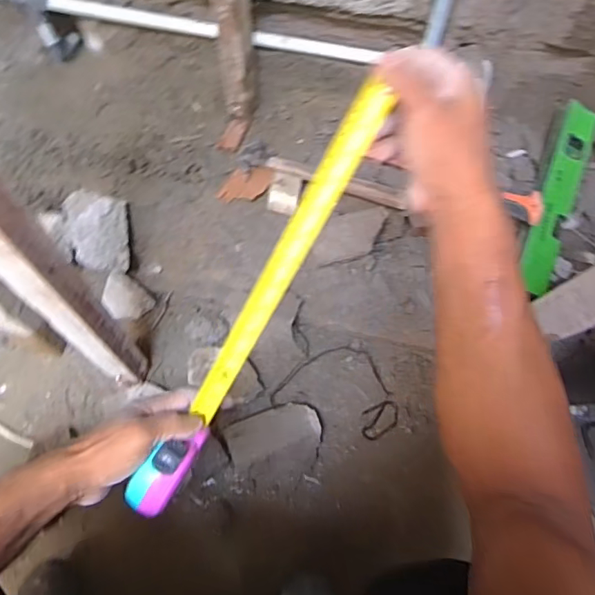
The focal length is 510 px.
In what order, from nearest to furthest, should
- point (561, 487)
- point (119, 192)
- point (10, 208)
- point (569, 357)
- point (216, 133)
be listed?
point (561, 487), point (10, 208), point (569, 357), point (119, 192), point (216, 133)

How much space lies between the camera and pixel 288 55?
0.959 meters

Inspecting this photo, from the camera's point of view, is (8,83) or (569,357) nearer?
(569,357)

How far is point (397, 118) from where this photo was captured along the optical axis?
38.9 cm

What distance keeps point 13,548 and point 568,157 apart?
0.900m

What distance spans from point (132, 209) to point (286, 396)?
0.417 metres

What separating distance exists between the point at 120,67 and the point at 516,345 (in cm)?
102.7

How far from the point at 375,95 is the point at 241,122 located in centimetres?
65.3

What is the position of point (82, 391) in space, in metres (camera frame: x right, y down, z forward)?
(-0.350, 0.152, 0.826)

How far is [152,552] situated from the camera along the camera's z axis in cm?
70.2

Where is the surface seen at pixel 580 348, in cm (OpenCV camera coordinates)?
(43.7, 7.9, 78.2)

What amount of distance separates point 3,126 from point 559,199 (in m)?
1.029

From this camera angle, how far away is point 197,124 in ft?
3.313

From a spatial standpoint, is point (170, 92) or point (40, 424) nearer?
point (40, 424)

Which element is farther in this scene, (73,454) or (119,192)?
(119,192)

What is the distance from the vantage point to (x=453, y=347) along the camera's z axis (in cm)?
39.6

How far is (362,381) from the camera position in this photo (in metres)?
0.818

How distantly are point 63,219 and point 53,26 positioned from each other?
48.0 centimetres

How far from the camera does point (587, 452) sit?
762mm

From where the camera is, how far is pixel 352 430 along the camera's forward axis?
2.592 feet

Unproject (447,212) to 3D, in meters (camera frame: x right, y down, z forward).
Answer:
(0.113, -0.064, 0.381)

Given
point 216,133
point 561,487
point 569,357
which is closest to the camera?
point 561,487

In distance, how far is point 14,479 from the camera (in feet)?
1.325
